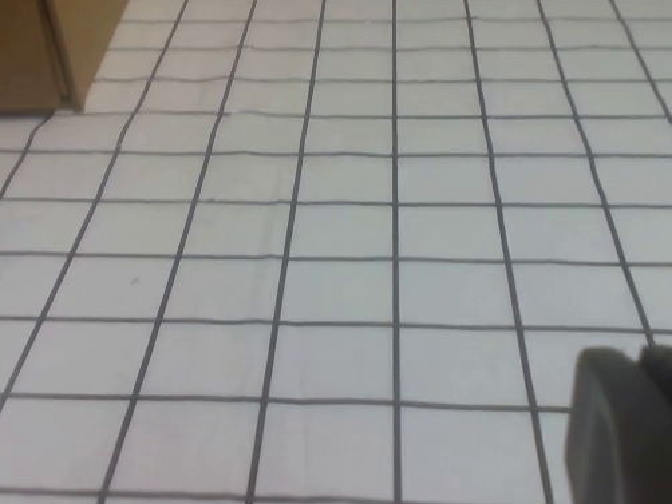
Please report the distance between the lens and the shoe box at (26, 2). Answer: Estimated at 39.7 cm.
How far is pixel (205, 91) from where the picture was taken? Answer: Its depth is about 45.7 cm.
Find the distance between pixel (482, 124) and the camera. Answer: It's about 42.4 cm away.
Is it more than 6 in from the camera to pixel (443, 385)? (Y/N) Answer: Y
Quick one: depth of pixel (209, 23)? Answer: Approximately 52.4 cm.
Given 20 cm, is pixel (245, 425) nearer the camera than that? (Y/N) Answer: N
